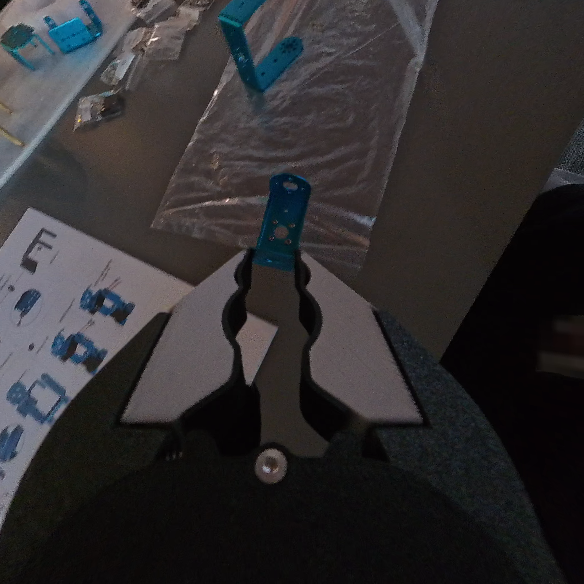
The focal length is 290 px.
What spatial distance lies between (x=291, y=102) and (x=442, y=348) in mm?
224

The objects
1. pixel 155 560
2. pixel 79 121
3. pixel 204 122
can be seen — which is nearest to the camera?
pixel 155 560

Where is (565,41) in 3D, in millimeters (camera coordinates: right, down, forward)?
(191, -178, 207)

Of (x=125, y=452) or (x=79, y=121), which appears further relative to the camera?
(x=79, y=121)

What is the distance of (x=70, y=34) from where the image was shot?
30.5 centimetres

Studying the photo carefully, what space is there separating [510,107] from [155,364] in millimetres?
268

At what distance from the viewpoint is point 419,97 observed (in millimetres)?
216

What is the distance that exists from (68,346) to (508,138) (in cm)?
35.0

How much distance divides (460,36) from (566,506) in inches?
12.22

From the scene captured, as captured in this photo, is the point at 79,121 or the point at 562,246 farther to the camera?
the point at 79,121

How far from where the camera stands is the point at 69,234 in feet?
0.81

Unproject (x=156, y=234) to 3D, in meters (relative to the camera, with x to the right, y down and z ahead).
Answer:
(-0.114, -0.049, 0.229)

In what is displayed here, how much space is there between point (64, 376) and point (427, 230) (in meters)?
0.28

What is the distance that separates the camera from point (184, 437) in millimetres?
64

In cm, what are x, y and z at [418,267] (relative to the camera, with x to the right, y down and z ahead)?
(7.8, -1.6, 18.4)

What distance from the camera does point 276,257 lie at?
137 millimetres

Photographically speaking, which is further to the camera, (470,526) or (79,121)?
(79,121)

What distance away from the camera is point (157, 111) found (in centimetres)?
26.9

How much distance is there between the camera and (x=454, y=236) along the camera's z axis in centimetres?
18.5

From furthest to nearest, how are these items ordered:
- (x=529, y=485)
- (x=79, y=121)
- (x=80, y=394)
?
1. (x=79, y=121)
2. (x=529, y=485)
3. (x=80, y=394)

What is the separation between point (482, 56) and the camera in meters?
0.21

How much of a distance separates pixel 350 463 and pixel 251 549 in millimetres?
21

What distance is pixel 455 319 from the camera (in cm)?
17.2
